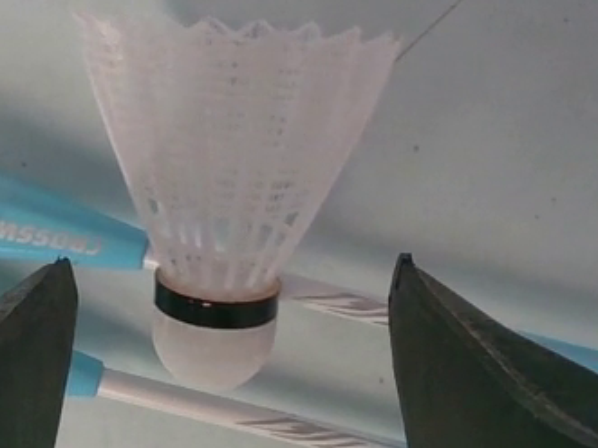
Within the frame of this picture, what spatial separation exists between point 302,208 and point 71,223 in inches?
2.24

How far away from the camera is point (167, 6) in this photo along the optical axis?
17.8 cm

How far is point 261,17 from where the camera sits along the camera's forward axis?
18.1 centimetres

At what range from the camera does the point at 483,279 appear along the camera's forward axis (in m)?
0.202

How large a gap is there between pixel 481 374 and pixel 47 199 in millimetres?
113

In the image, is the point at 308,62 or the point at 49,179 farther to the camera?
the point at 49,179

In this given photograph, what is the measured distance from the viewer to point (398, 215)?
196mm

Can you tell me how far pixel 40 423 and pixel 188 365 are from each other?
0.043 m

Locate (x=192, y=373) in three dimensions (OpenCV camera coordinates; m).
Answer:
(-0.022, 0.030, 0.160)

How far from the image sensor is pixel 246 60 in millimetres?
135

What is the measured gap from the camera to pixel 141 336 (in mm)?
196

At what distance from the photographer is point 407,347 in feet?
0.449

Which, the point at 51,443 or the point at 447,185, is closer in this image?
the point at 51,443

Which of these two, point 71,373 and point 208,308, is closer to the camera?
point 208,308

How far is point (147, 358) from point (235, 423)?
2.8cm

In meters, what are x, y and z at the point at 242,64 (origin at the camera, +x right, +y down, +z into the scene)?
(-0.010, -0.028, 0.135)

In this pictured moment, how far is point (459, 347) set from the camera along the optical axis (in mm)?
106
